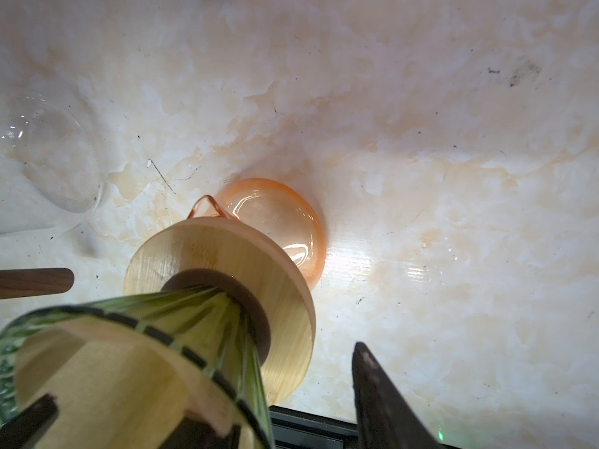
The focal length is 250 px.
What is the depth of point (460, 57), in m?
0.156
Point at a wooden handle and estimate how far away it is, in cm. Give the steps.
Position in the image: (10, 284)
Edge pixels: (25, 269), (26, 296)
Size in pixels = √((26 - 25)² + (296 - 269)²) = 27 px
Real size ≈ 2.1 cm
Distance = focal length · real size / size in pixels = 250 · 2.1 / 27 = 19.4 cm
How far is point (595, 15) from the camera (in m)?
0.139
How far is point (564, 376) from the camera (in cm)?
19.5
